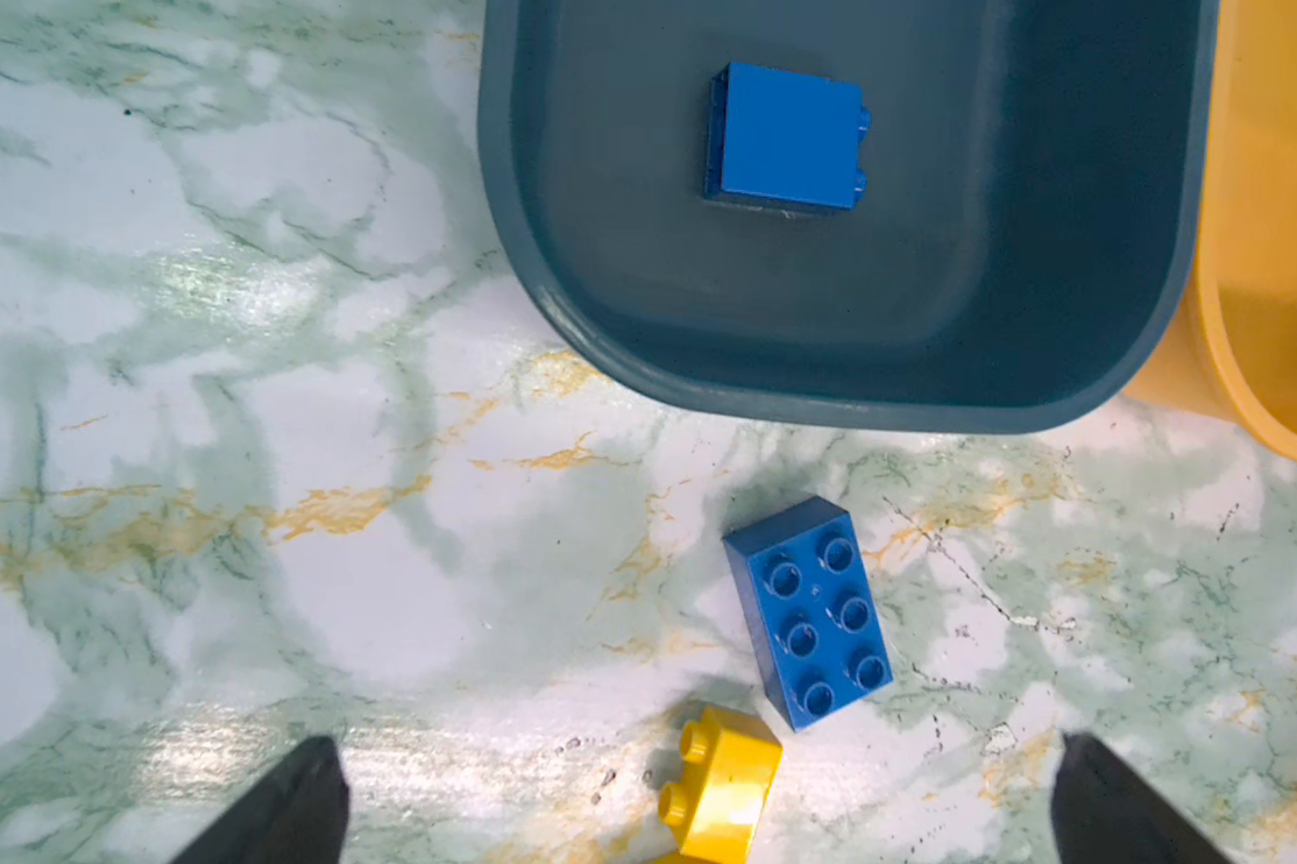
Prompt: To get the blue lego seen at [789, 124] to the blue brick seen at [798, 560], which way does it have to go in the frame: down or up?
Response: down

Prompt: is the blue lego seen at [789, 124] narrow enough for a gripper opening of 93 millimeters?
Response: yes

